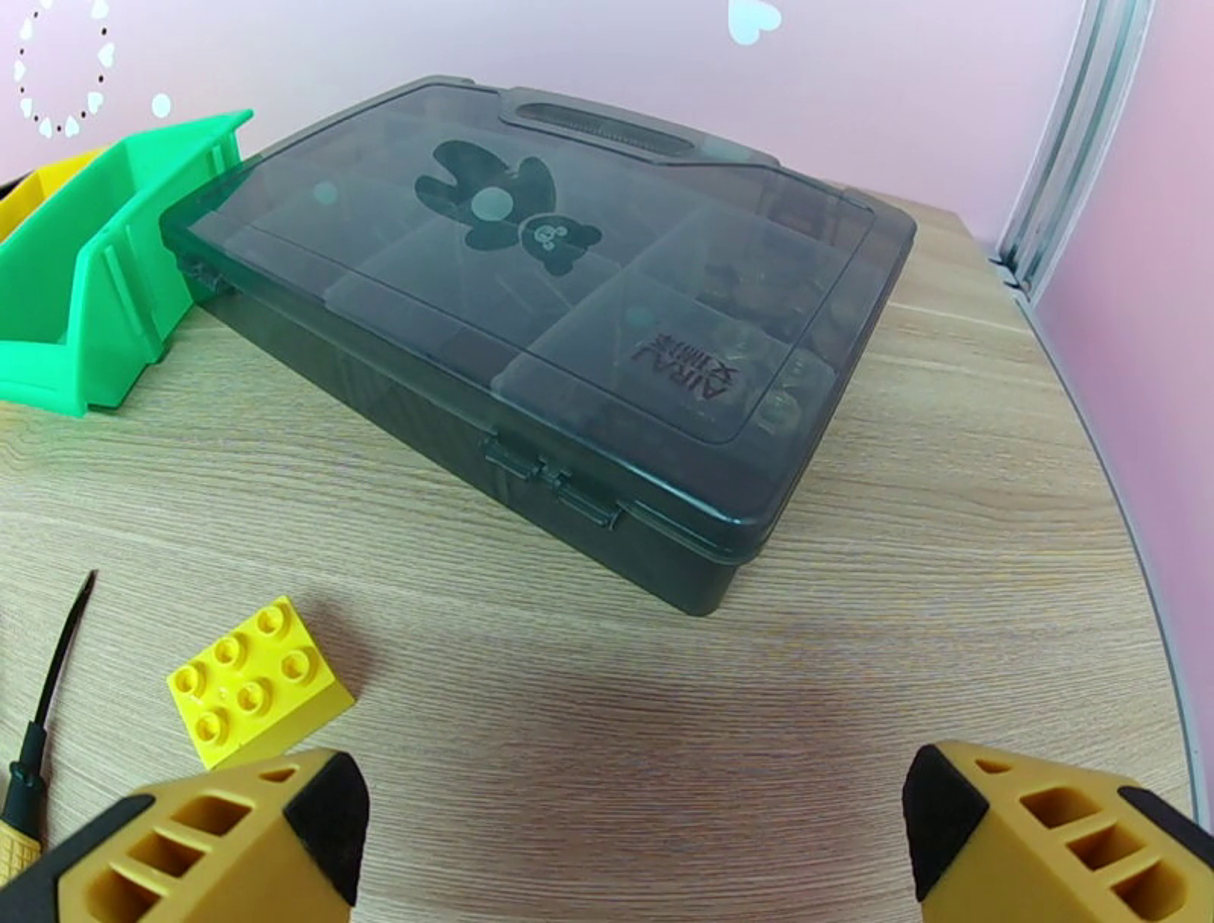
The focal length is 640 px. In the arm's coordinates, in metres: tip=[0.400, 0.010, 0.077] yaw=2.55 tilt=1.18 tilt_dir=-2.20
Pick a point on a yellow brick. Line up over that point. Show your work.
Yellow brick: at (258, 689)
Where the gripper would land: (610, 848)
Error right in the picture ≈ -0.093 m
Error up in the picture ≈ 0.025 m
Picture right, in the arm's axes = (cos(yaw), sin(yaw)) = (cos(2.55), sin(2.55)) = (-0.830, 0.558)
Picture up, in the arm's axes = (-sin(yaw), cos(yaw)) = (-0.558, -0.830)
Move = error right × picture right + error up × picture up = -0.093 × (-0.830, 0.558) + 0.025 × (-0.558, -0.830) = (0.063, -0.073) m
Goal = tip + move = (0.400, 0.010) + (0.063, -0.073) = (0.463, -0.063) m
Distance to move = √(0.063² + (-0.073)²) = 0.096 m
Lined up before the move (within 0.02 m)? 0.096 ≥ 0.02, so no
